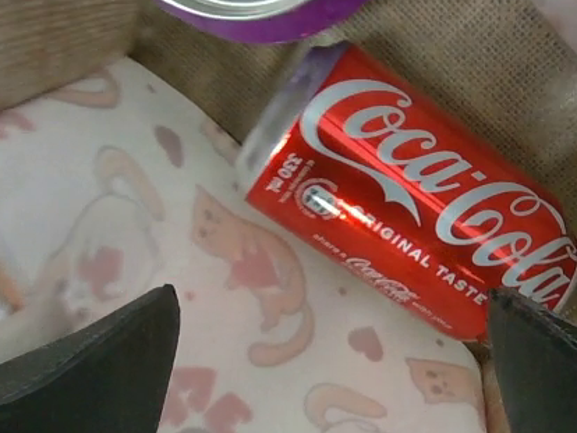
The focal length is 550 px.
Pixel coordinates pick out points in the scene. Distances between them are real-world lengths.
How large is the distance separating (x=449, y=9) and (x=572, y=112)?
0.202ft

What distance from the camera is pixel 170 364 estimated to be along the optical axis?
0.146 metres

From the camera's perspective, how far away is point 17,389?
84mm

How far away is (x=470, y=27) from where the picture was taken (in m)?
0.199

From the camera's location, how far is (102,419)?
0.103m

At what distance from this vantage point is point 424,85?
0.690ft

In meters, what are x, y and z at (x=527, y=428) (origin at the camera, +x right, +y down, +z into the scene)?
(0.052, 0.047, 0.113)

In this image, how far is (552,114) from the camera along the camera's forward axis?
204mm

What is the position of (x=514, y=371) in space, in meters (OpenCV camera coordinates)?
(0.053, 0.036, 0.122)

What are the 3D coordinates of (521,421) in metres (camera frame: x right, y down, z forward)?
(0.053, 0.046, 0.117)

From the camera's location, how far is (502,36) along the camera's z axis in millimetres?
197

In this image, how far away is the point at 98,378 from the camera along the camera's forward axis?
10.1 cm

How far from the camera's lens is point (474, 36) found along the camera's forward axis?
0.200 meters

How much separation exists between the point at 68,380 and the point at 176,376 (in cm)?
7.8

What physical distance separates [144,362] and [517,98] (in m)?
0.165

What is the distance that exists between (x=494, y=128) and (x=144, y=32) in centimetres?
14.3
